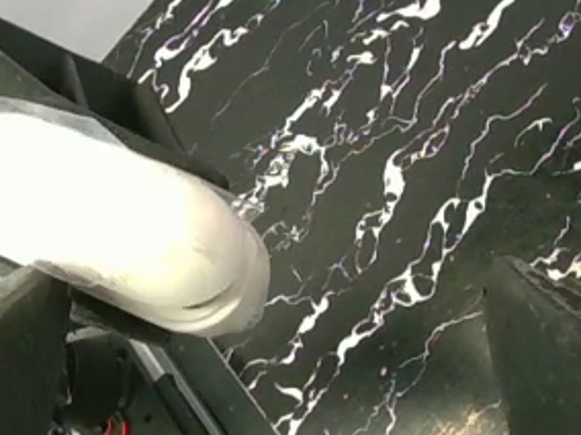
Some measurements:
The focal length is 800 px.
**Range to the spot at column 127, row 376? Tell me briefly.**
Close to 597 mm.

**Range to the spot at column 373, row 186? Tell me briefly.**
Around 558 mm.

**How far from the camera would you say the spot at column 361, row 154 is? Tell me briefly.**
571 mm from the camera.

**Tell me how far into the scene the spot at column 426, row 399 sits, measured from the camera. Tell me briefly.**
About 496 mm from the camera.

